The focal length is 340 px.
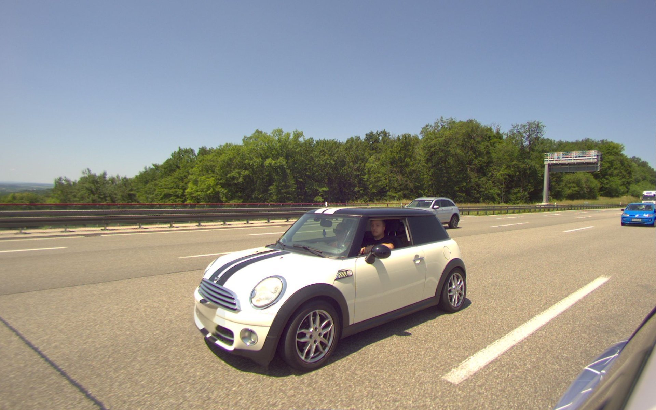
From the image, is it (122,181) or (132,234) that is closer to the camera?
(132,234)

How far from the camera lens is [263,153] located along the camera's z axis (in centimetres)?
6652

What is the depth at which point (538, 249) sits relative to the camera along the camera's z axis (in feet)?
34.0

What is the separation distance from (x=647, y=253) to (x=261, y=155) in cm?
6336

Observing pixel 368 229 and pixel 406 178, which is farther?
pixel 406 178

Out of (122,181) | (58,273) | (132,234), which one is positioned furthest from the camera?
(122,181)

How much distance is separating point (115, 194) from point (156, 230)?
48.2 meters

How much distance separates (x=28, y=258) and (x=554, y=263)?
1300 centimetres

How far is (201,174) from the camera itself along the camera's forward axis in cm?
7117

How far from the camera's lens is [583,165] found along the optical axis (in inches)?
2158

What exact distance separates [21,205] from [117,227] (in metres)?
3.40

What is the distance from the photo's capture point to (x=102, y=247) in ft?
34.4

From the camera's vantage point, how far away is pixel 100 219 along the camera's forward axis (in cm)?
1398

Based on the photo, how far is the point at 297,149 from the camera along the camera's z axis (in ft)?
218

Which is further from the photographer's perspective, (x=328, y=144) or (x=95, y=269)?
(x=328, y=144)

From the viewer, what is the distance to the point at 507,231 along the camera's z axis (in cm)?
1640

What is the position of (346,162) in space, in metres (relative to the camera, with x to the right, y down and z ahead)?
(4.88, -8.03, 73.00)

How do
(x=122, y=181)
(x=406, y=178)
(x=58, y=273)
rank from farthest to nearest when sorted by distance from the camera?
(x=406, y=178)
(x=122, y=181)
(x=58, y=273)

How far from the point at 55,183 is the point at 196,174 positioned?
3595cm

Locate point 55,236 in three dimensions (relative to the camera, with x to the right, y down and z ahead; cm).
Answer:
(-1000, 129, 1266)

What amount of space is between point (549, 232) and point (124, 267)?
58.0 ft

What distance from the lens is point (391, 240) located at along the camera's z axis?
4682mm

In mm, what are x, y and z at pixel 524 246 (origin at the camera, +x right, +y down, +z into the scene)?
(6613, 1425, 11173)
